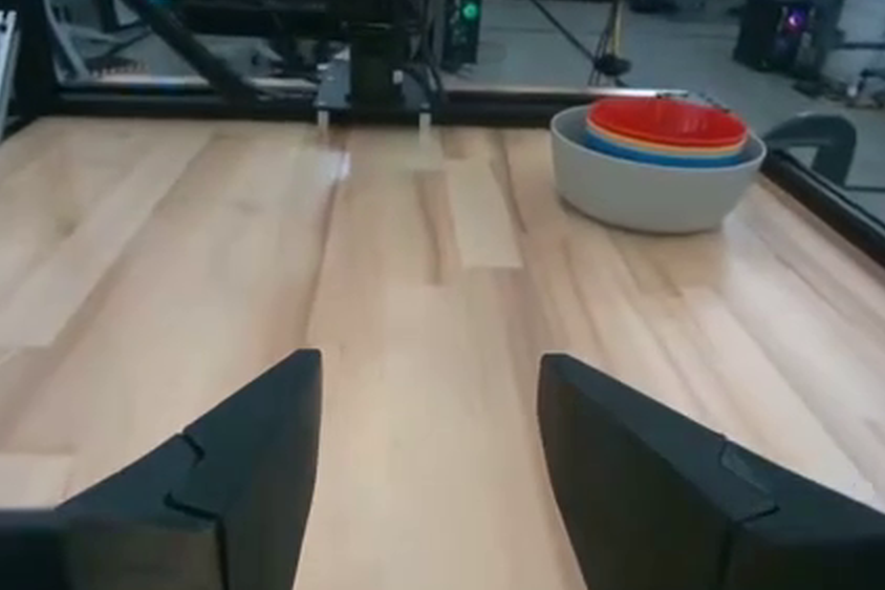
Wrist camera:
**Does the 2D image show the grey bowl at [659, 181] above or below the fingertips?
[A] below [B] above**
[B]

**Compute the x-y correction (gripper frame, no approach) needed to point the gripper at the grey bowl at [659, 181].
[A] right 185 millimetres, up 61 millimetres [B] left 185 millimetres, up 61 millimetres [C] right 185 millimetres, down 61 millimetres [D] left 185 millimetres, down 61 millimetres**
[C]

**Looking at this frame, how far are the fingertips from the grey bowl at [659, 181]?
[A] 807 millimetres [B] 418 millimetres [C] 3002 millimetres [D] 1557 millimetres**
[B]

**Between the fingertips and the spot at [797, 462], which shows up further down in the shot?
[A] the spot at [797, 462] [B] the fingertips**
[A]

